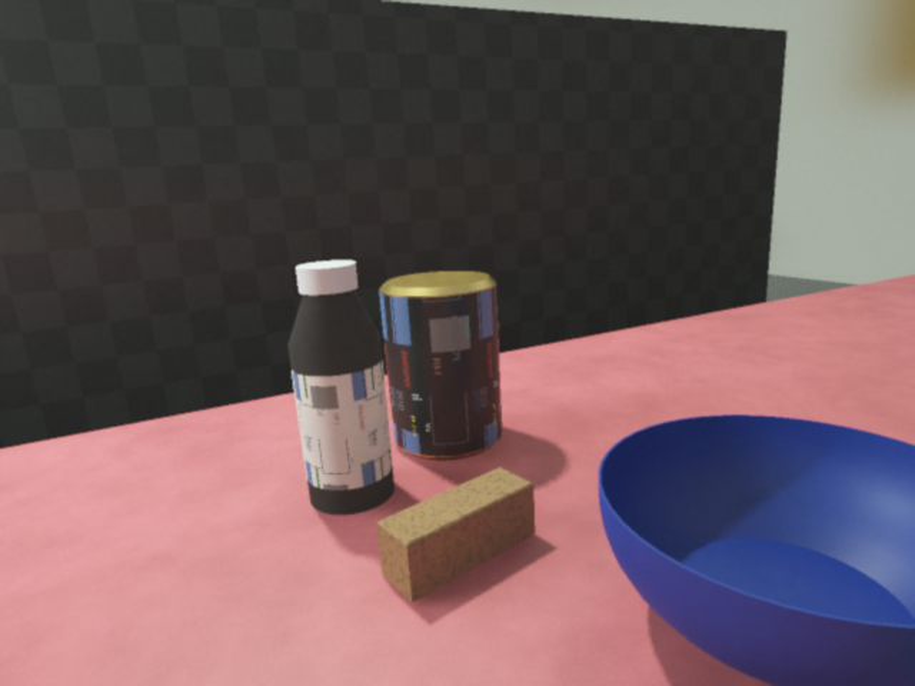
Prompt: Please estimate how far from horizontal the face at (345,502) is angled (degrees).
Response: about 90 degrees

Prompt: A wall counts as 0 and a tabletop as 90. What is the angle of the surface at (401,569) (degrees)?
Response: about 0 degrees

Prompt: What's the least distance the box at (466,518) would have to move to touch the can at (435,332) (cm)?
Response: about 7 centimeters

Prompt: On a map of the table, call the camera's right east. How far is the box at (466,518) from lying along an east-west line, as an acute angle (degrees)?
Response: about 38 degrees

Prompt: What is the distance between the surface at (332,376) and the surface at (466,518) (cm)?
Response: about 10 centimeters

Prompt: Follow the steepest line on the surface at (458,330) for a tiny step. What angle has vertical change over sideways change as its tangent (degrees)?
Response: about 90 degrees

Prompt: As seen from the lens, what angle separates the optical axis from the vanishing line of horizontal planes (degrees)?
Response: about 15 degrees

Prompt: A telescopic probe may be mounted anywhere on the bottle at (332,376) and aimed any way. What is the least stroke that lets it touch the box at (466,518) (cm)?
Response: about 5 centimeters

